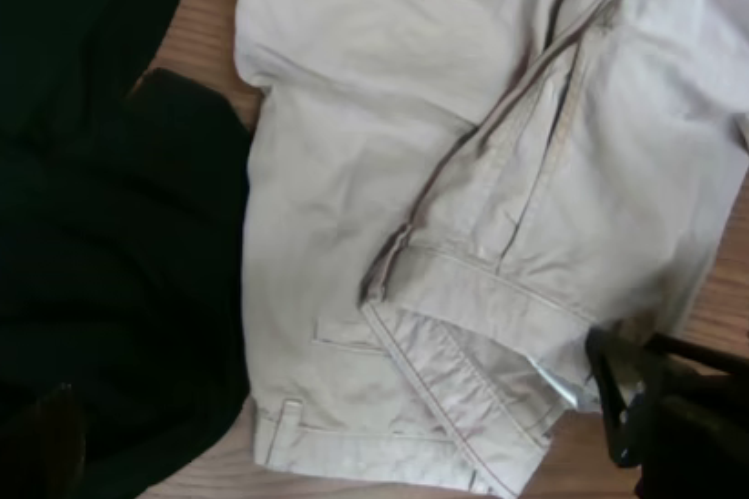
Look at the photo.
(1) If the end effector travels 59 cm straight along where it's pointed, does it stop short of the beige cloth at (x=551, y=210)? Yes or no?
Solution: no
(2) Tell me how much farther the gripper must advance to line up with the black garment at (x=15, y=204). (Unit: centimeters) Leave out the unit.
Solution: 23.5
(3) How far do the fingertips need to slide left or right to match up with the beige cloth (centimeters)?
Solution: right: 11.0
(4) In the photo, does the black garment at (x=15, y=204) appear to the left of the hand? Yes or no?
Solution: yes
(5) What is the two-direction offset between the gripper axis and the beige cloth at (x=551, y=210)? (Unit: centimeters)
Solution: right: 11.0, then down: 8.7
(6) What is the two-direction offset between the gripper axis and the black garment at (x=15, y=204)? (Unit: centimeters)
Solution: left: 20.4, then down: 7.5
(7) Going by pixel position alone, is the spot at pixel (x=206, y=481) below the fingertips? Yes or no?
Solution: yes
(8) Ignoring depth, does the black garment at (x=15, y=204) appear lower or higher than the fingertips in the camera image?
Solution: higher
